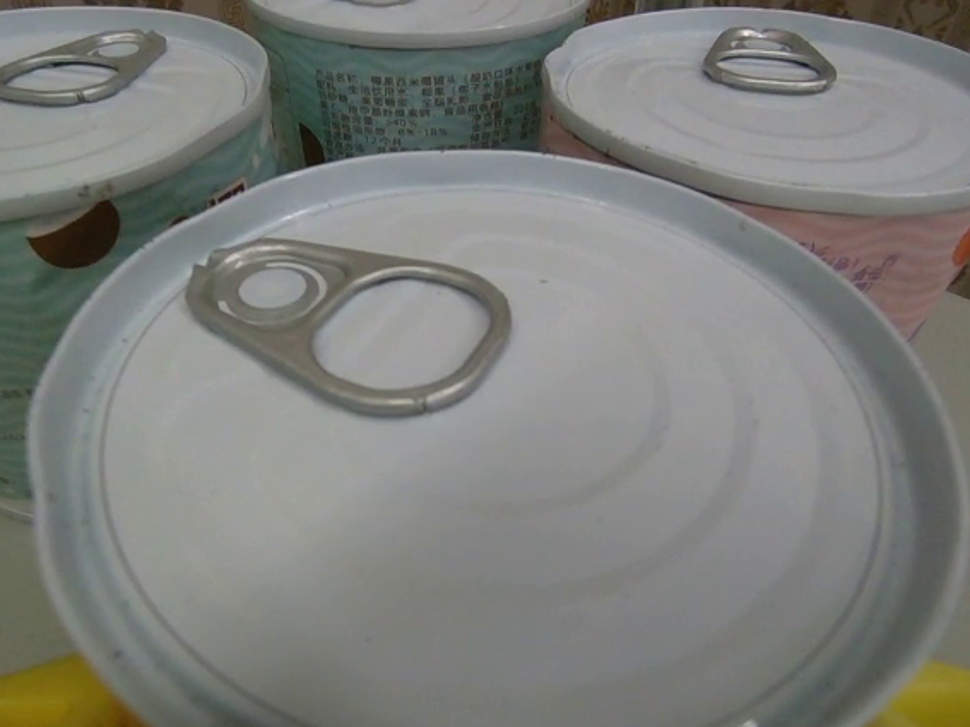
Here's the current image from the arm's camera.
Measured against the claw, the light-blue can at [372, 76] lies left.
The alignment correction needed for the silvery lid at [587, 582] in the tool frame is 7 mm right and 42 mm up.
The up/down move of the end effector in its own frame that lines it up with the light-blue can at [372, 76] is 74 mm up.
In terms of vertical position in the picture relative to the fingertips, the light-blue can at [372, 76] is further up.
